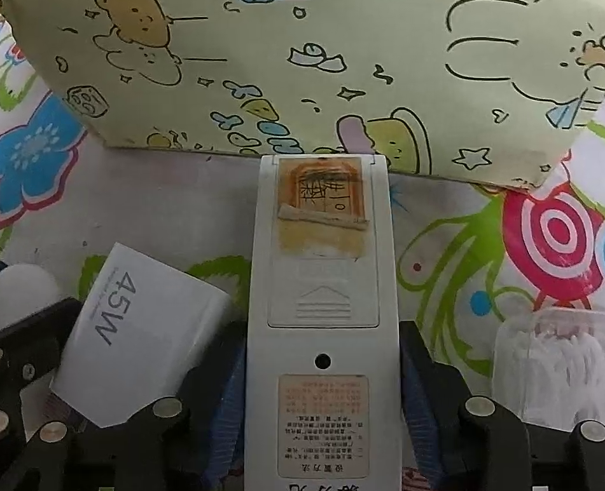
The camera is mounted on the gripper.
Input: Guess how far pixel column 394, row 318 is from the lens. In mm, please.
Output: 107 millimetres
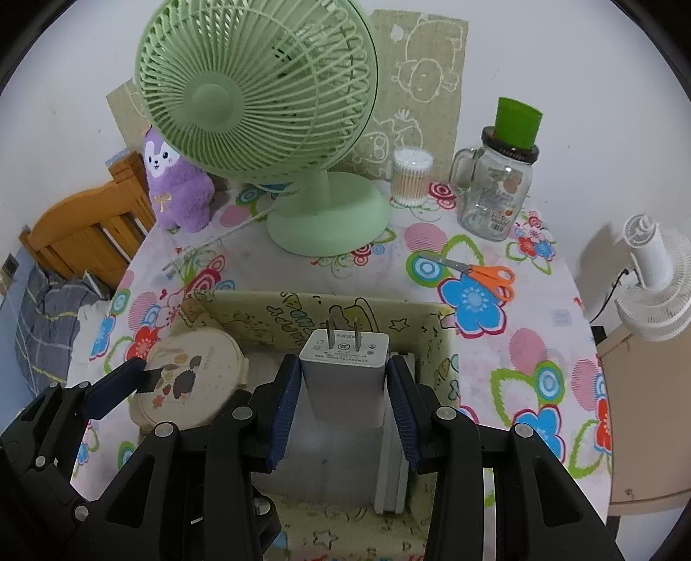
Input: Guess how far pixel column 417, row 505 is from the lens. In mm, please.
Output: 121 millimetres
